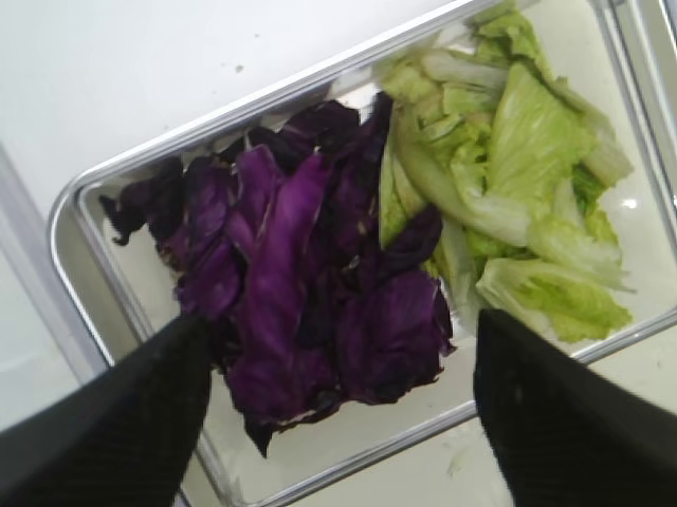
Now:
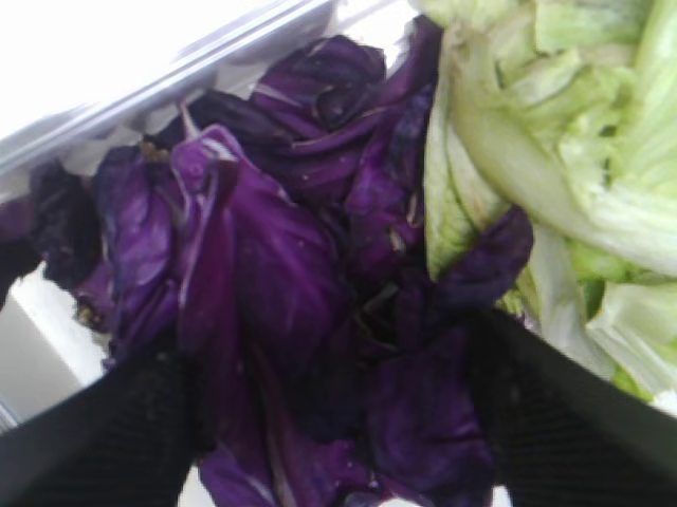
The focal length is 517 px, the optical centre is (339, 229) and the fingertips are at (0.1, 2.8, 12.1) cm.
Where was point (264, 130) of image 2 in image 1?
[287, 151]
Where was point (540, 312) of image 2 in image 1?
[450, 279]
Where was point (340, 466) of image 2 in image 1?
[316, 369]
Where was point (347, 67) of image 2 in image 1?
[337, 118]
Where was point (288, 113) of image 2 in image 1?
[301, 142]
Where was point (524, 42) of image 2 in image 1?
[437, 109]
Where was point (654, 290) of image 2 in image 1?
[515, 261]
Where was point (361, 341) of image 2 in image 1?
[335, 286]
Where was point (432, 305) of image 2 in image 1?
[381, 267]
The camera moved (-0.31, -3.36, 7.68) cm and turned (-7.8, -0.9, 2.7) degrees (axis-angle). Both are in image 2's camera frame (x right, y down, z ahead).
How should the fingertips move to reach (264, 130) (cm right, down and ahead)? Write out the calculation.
Same point in image 1: (287, 151)
Lens distortion: small
With the camera's turn undone = (287, 151) rotated by (7.8, 0.9, -2.7) degrees = (288, 80)
Shift in y = 80 − 130 = -50 px
Pixels from centre = 80 − 229 = -149 px
Depth = (focal length × move down − pixels from centre × move ahead) ÷ shift = (517 × (-3.36) − (-149) × 7.68) ÷ (-50) = (-1737.12 − (-1144.32)) ÷ (-50) = -592.8 ÷ (-50) = 11.9 cm
Right of the camera = (x − centre x) × depth ÷ focal length = (264 − 339) × 11.9 ÷ 517 = -1.7 cm
Down from the camera = (y − centre y) × depth ÷ focal length = (130 − 229) × 11.9 ÷ 517 = -2.3 cm
Offset = (right, down, depth) − fingertips = (-1.7, -2.3, 11.9) − (0.1, 2.8, 12.1) = (-1.8, -5.1, -0.2) cm
Is that point where the fingertips would close? no
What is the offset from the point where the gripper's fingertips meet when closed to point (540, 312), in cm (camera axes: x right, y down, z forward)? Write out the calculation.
Same point in image 1: (450, 279)
Lens distortion: small
With the camera's turn undone = (450, 279) rotated by (7.8, 0.9, -2.7) degrees = (459, 203)
Shift in y = 203 − 312 = -109 px
Pixels from centre = 203 − 229 = -26 px
Depth = (focal length × move down − pixels from centre × move ahead) ÷ shift = (517 × (-3.36) − (-26) × 7.68) ÷ (-109) = (-1737.12 − (-199.68)) ÷ (-109) = -1537.44 ÷ (-109) = 14.1 cm
Right of the camera = (x − centre x) × depth ÷ focal length = (540 − 339) × 14.1 ÷ 517 = 5.5 cm
Down from the camera = (y − centre y) × depth ÷ focal length = (312 − 229) × 14.1 ÷ 517 = 2.3 cm
Offset = (right, down, depth) − fingertips = (5.5, 2.3, 14.1) − (0.1, 2.8, 12.1) = (5.4, -0.5, 2.0) cm
Is that point where the fingertips would close? no
